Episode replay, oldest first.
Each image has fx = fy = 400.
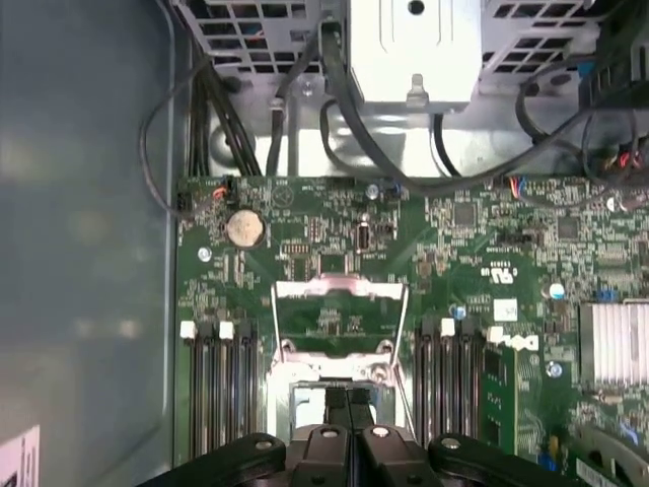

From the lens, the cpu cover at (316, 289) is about 22.0 centimeters away.
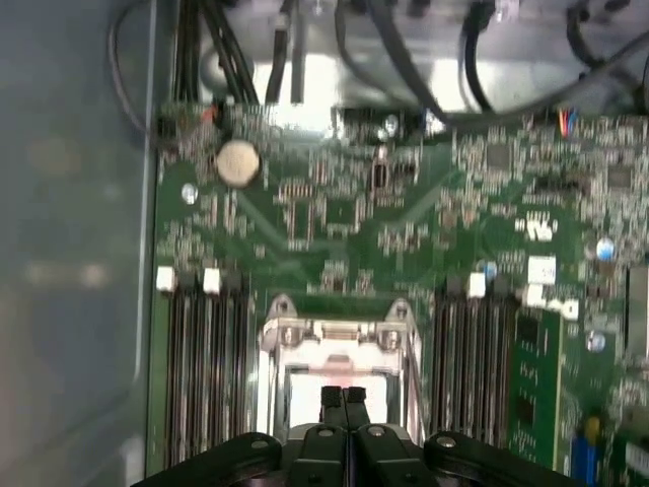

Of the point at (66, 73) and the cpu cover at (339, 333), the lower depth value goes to the point at (66, 73).
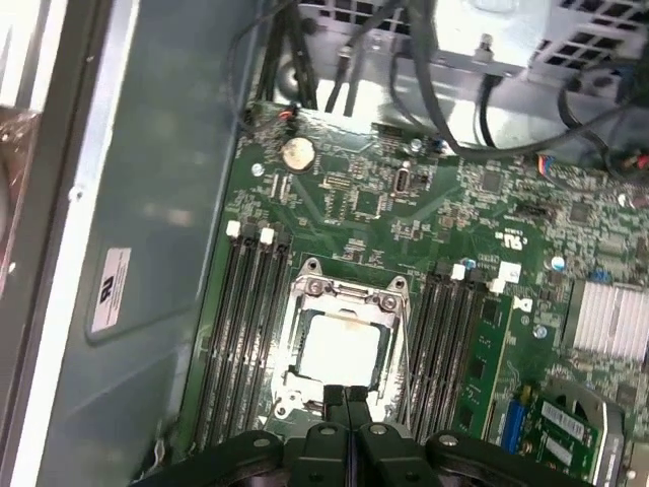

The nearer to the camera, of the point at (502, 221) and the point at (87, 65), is the point at (87, 65).
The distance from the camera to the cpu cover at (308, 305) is 24.7 centimeters.
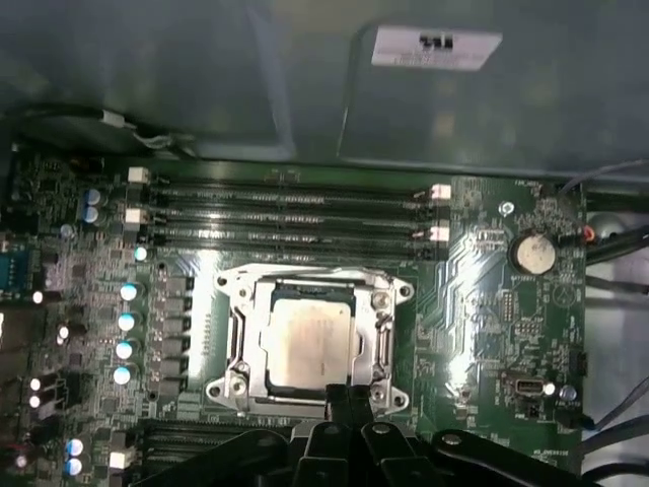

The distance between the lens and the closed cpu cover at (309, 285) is 20.4 centimeters.
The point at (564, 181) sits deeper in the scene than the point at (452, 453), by 10.5 centimeters.
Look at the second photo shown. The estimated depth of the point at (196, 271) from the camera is 17.5 centimeters.
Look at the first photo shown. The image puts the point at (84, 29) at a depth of 14.0 centimeters.
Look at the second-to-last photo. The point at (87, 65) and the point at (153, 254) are 8.6 centimeters apart.
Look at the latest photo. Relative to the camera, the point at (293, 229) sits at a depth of 20.8 centimeters.
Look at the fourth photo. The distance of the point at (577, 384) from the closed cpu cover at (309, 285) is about 14.8 centimeters.
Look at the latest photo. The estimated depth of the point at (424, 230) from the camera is 20.1 centimeters.
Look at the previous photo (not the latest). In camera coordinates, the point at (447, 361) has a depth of 24.7 centimeters.
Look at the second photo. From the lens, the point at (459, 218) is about 19.0 centimeters away.
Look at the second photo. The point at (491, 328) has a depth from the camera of 18.5 centimeters.
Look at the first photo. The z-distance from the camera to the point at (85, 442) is 14.7 centimeters.
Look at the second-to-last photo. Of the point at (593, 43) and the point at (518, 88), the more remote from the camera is the point at (518, 88).
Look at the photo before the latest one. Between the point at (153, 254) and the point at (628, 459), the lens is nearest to the point at (153, 254).
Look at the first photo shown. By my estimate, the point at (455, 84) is 14.6 centimeters from the camera.
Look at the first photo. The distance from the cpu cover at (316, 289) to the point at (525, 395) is 12.9 centimeters.
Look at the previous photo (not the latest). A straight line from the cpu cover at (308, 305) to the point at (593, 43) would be 22.5 centimeters long.
